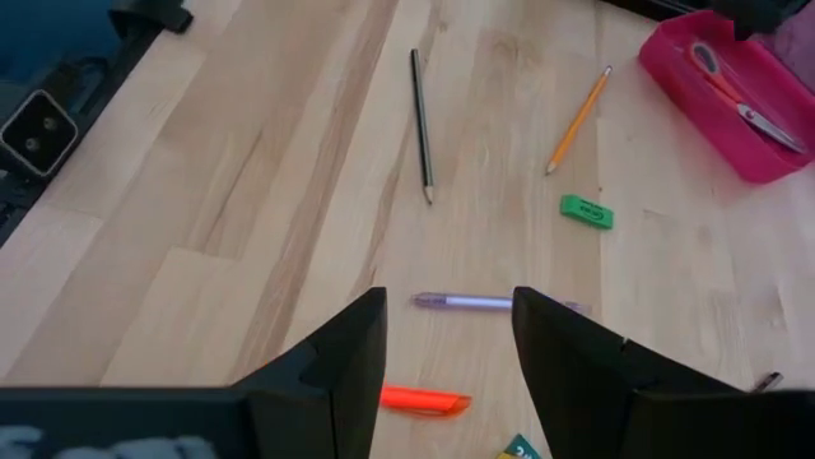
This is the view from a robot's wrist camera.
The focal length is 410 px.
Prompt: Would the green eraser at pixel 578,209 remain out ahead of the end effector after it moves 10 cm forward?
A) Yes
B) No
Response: A)

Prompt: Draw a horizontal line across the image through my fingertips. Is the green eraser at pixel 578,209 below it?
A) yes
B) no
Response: B)

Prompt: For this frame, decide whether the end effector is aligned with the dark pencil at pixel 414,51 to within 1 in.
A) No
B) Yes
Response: A)

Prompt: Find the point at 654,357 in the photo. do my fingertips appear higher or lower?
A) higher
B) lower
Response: A)

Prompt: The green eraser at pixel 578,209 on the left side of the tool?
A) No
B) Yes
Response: A)

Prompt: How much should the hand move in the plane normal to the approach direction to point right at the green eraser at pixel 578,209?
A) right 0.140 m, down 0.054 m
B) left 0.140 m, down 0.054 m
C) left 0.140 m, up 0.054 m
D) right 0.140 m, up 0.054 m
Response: A)

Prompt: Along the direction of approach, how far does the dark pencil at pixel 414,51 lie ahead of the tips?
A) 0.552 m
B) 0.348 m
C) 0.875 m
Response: B)

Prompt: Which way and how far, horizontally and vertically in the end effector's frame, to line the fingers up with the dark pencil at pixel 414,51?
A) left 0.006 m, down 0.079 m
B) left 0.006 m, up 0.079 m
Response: B)

